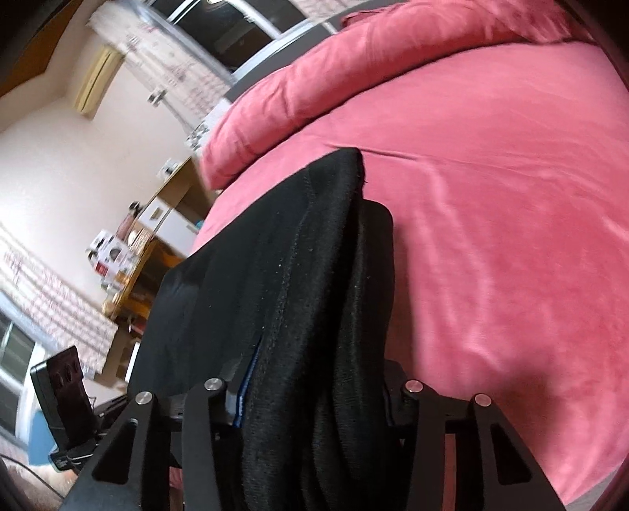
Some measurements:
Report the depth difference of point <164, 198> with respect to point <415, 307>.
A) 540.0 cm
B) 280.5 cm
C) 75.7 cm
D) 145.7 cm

D

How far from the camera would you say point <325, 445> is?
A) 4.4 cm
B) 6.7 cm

B

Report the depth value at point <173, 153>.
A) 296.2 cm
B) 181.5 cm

B

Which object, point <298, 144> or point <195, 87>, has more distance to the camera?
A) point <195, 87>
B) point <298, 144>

A

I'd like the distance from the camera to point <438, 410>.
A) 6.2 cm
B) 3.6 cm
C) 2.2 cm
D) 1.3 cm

A

